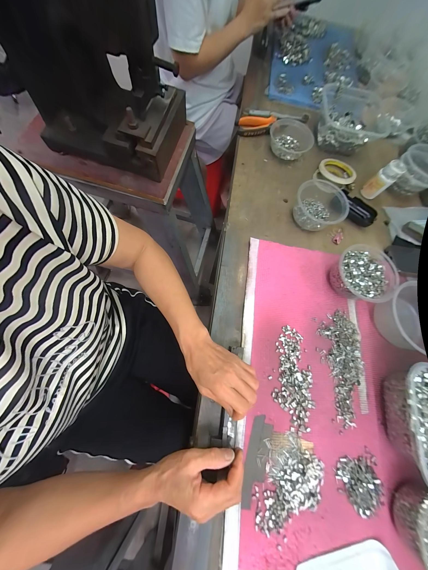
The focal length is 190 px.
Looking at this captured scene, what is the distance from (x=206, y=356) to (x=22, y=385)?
210mm

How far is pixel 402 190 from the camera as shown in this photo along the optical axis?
50.3cm

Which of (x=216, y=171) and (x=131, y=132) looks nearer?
(x=131, y=132)

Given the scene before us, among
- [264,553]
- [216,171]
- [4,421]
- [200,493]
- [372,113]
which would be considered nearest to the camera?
[4,421]

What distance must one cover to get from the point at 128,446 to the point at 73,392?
0.866ft

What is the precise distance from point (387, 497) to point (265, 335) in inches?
12.22

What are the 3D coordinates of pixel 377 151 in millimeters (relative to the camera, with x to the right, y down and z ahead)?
(457, -373, 528)

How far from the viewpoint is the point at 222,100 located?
0.730 meters

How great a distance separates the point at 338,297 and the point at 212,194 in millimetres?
943

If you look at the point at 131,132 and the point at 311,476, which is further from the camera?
the point at 131,132

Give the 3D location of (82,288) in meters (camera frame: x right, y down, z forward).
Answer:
(-0.171, 0.005, 0.246)

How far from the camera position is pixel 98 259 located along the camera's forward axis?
0.856 feet

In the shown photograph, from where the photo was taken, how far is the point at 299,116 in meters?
0.561

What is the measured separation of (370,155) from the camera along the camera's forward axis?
0.534 m

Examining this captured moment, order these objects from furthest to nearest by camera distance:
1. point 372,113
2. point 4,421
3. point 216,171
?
point 216,171
point 372,113
point 4,421

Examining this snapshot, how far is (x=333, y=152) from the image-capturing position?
535mm

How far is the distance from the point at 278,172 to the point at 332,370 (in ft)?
1.610

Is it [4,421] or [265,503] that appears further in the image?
[265,503]

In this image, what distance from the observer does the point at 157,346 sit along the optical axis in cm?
53.0

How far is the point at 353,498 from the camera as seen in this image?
295 millimetres

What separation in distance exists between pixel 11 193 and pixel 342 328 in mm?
507

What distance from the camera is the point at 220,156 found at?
33.21 inches

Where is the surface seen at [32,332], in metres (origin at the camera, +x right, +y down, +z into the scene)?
(-0.189, 0.050, 0.198)
